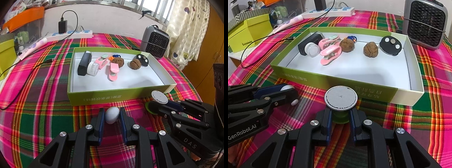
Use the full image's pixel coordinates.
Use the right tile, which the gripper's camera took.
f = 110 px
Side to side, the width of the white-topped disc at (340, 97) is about 3.4 cm.
